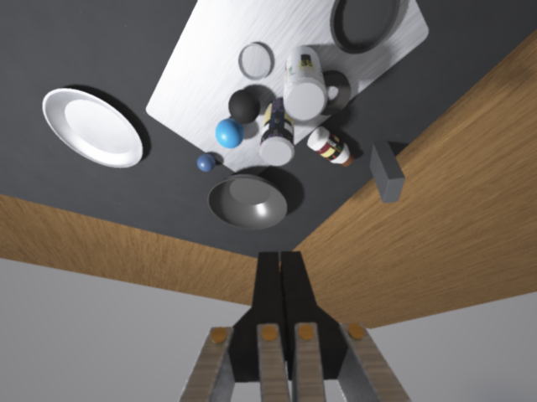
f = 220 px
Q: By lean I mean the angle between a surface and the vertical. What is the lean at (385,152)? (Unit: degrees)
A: 0°
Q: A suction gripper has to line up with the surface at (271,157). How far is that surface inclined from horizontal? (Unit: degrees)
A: 0°
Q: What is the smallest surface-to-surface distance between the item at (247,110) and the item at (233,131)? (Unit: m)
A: 0.007 m
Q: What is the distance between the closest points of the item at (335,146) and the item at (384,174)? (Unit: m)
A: 0.041 m
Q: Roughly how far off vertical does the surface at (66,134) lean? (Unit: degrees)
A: 57°
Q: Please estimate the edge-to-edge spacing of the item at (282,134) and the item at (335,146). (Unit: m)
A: 0.054 m
